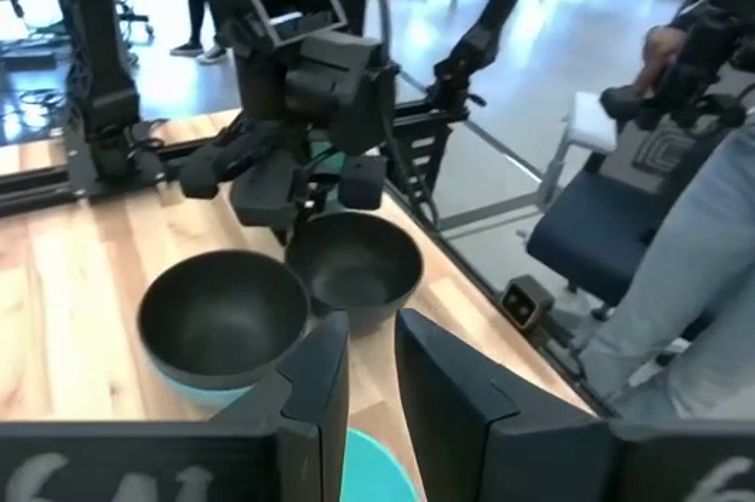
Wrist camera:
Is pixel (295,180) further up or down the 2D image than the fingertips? up
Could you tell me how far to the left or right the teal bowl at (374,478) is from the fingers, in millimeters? 25 to the right
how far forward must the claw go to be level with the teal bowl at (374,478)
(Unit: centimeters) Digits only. 17.4
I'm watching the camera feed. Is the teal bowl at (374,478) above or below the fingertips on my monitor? below
